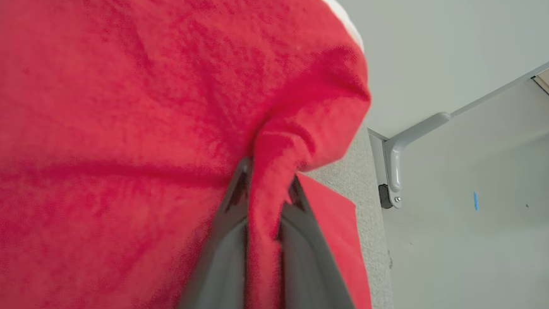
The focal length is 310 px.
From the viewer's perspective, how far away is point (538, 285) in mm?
1403

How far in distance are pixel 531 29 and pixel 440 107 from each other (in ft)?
0.790

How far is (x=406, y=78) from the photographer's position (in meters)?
0.712

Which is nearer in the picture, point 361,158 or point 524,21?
point 361,158

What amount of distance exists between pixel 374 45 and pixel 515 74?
1.043ft

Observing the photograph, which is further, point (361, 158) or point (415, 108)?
point (415, 108)

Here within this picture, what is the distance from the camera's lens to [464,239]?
3.880 feet

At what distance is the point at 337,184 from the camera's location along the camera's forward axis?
0.276m

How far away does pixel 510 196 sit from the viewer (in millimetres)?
1586

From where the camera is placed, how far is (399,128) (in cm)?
86.2

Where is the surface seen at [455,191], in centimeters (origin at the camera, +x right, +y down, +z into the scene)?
(71.5, 14.4, 128.9)

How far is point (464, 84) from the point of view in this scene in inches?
28.03

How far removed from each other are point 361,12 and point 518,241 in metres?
1.444

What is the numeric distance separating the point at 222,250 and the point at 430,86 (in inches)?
30.49

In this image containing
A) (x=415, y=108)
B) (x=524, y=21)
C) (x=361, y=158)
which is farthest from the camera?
(x=415, y=108)

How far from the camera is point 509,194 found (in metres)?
1.586

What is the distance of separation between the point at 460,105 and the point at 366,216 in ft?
2.078

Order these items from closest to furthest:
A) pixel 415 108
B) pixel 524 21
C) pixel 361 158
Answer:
pixel 361 158 → pixel 524 21 → pixel 415 108

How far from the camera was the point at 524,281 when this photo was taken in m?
1.347

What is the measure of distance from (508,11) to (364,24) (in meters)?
0.246

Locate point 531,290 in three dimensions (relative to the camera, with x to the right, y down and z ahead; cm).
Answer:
(106.5, 56.3, 135.1)

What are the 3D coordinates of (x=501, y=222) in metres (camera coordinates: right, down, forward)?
(1.003, 0.301, 1.441)
